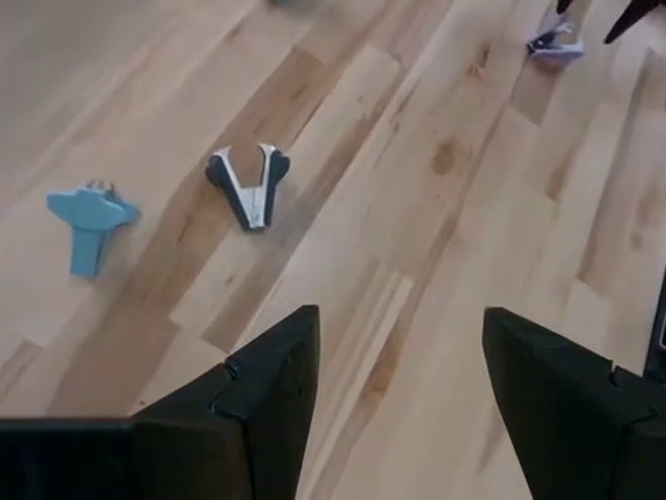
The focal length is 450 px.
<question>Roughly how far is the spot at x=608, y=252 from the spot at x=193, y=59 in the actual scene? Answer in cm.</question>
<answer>40.1 cm</answer>
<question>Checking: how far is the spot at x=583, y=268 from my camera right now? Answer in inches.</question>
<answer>15.7 in</answer>
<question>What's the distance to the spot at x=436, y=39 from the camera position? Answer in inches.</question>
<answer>16.3 in</answer>
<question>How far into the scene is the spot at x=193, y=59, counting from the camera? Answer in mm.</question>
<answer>332 mm</answer>
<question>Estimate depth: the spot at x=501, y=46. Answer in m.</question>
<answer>0.441 m</answer>
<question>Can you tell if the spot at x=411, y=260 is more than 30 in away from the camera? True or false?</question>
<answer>false</answer>
